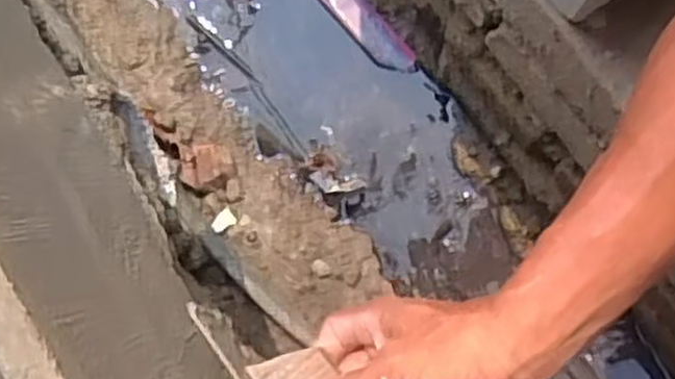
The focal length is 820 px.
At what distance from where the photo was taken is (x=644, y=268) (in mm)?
410

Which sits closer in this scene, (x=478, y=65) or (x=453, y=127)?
(x=478, y=65)

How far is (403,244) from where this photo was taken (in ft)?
3.120

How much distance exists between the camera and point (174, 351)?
0.459m

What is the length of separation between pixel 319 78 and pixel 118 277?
1.875 ft

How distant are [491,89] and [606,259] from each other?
429mm

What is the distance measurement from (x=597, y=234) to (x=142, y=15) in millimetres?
746

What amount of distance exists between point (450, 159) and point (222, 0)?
13.44 inches

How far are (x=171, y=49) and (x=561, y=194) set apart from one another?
495 millimetres

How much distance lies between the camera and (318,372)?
0.460 metres

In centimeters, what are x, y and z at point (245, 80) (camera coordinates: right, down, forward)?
(-11.2, -13.3, 99.8)

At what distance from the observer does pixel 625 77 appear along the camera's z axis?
0.599m

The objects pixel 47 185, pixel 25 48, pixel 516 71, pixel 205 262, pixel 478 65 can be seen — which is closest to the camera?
pixel 47 185

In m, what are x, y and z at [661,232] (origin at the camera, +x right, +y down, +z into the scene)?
(0.160, 0.021, 0.406)

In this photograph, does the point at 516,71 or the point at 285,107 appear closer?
the point at 516,71

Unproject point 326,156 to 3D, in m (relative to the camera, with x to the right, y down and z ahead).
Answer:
(-0.012, -0.039, 0.963)

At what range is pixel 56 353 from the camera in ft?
1.073

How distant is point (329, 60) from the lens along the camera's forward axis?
99.1cm

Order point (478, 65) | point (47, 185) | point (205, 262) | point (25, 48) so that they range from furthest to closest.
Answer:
point (205, 262)
point (478, 65)
point (25, 48)
point (47, 185)

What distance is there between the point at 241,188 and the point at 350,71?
190 millimetres

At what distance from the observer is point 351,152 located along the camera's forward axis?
3.165 feet

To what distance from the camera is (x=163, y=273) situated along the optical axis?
531 mm

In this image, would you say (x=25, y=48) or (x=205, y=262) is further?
(x=205, y=262)
